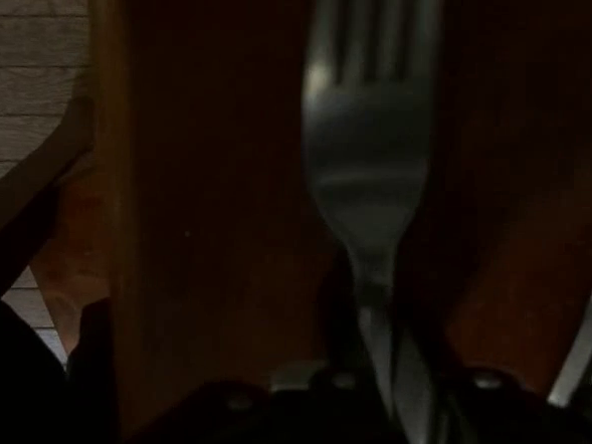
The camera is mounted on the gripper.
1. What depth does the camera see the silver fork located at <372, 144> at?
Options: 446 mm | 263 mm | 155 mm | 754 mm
155 mm
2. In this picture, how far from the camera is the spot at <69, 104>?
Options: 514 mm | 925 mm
925 mm
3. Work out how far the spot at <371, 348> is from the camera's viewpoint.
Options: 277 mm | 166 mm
166 mm
